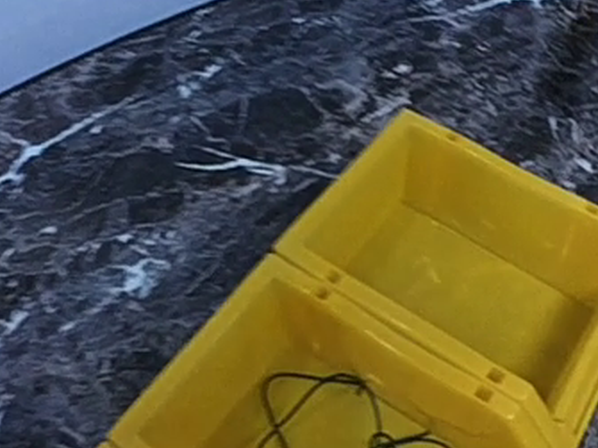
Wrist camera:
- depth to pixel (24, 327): 14.9 in
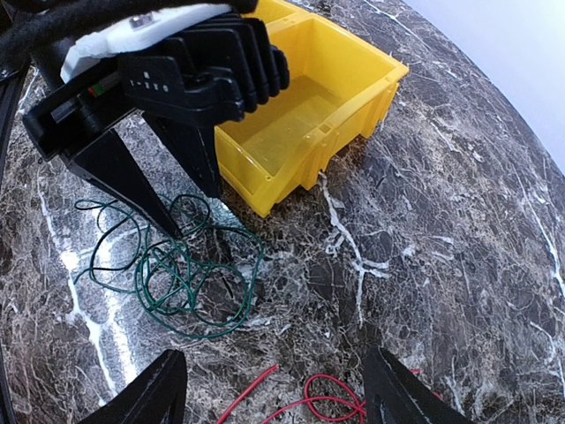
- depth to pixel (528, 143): 12.4 in
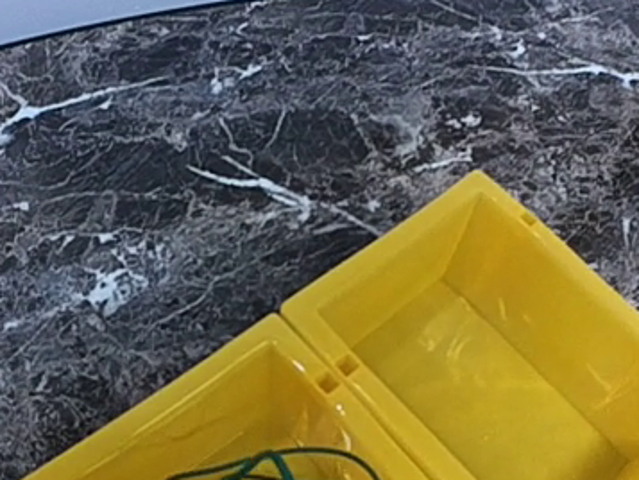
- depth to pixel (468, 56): 18.0 in
